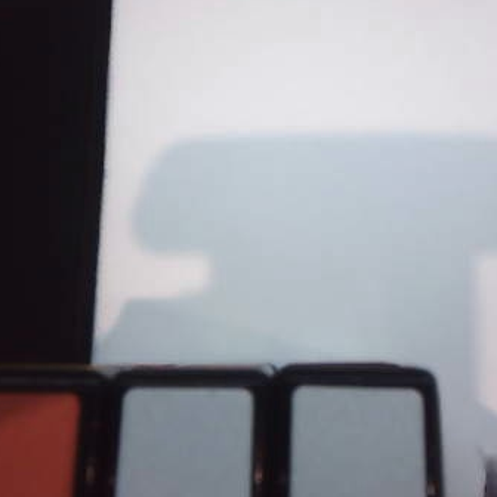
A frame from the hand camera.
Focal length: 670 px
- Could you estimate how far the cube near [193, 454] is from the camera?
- The camera is 0.08 metres from the cube near [193, 454].
